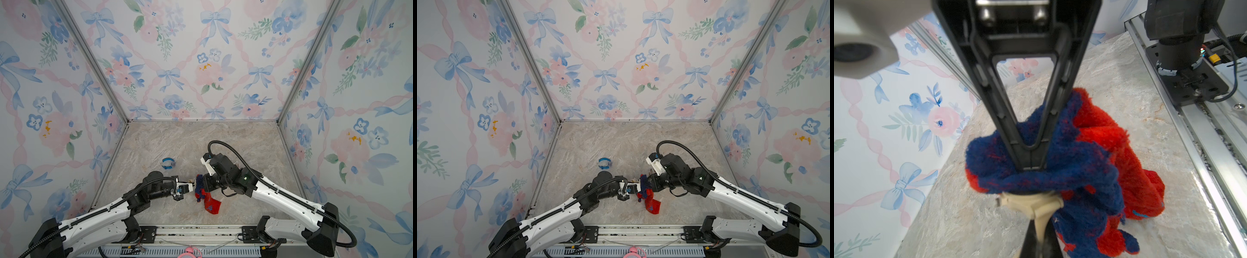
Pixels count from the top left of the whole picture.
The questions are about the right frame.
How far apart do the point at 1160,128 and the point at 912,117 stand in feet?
2.425

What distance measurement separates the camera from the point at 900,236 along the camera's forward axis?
0.469m

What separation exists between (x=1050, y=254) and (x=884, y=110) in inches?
26.97

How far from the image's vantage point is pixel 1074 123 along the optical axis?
0.081 metres

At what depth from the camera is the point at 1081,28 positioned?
6.3 centimetres

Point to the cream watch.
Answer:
(1032, 204)

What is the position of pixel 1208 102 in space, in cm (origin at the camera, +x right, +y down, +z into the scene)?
(27.4, -4.0, 24.8)

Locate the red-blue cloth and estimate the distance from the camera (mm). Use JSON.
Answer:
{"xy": [1085, 159], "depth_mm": 65}

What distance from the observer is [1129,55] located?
16.33 inches

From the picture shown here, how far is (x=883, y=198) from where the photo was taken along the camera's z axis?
460 millimetres

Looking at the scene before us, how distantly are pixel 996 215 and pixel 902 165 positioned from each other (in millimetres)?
416

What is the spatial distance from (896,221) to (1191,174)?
0.733 meters

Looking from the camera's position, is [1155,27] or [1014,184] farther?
[1155,27]

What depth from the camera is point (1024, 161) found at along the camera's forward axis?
0.078m

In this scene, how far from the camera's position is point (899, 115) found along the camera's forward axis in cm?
53.5

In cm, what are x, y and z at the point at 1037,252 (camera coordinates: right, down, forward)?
(-0.1, 5.0, 6.5)

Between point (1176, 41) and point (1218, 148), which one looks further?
point (1176, 41)

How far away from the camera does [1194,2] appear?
0.691 feet

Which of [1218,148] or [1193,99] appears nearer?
[1218,148]
